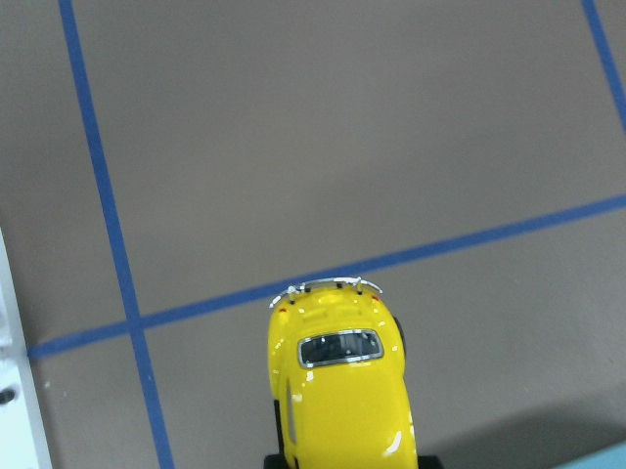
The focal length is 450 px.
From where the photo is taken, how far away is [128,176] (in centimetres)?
32.4

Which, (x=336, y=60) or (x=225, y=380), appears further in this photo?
(x=336, y=60)

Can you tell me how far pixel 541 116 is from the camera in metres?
0.336

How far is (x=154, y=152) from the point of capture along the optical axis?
0.326 metres

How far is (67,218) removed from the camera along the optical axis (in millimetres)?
322

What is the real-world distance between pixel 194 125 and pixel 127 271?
4.51 inches

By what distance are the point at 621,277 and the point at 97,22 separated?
429 millimetres

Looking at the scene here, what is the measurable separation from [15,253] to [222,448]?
0.200m

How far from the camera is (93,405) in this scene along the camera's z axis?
0.304 metres

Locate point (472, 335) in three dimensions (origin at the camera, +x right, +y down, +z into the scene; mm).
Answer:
(112, 72, 315)

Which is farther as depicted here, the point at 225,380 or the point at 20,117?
the point at 20,117

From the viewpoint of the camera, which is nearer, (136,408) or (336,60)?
(136,408)

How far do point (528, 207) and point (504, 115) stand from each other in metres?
0.071

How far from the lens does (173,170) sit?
32.5 cm

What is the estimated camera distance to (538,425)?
12.33 inches

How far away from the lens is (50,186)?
1.065 feet

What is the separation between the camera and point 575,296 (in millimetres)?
322

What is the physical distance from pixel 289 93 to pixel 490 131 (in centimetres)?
15.1

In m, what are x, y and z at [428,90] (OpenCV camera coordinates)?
(0.086, -0.106, 0.335)

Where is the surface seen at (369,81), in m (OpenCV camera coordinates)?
(0.042, -0.112, 0.334)

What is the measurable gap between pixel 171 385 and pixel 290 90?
0.226 metres
